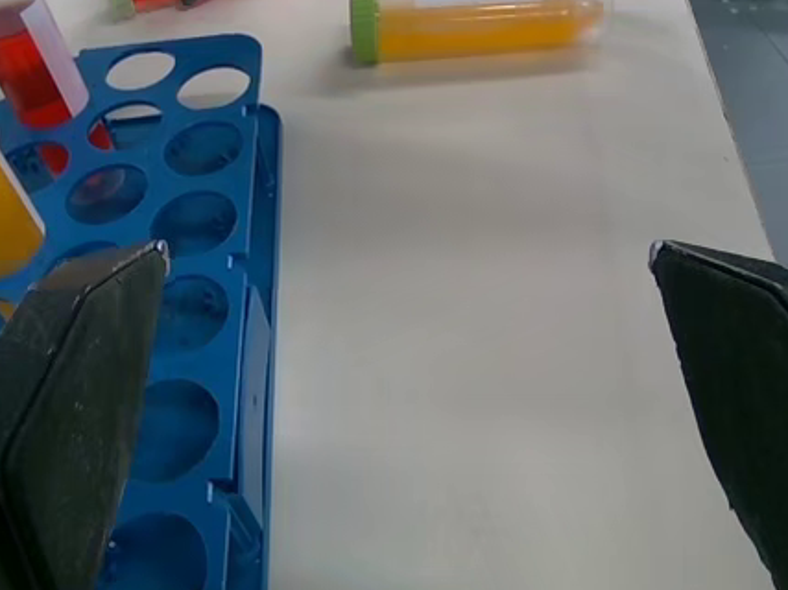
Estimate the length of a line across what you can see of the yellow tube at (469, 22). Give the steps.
Physical size ~ 11.4 cm
Opposite edges: (351, 25), (604, 20)
Size in pixels = sqrt((604 - 351)**2 + (25 - 20)**2) = 253 px
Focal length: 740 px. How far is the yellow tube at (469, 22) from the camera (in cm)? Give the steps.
Depth = focal length * physical size / size in pixels = 740 * 11.4 / 253 = 33.3 cm
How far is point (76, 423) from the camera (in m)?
0.070
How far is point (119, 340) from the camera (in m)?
0.082
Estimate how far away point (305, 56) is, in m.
0.351
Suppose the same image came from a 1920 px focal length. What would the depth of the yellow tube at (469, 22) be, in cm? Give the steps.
Depth = focal length * physical size / size in pixels = 1920 * 11.4 / 253 = 86.5 cm
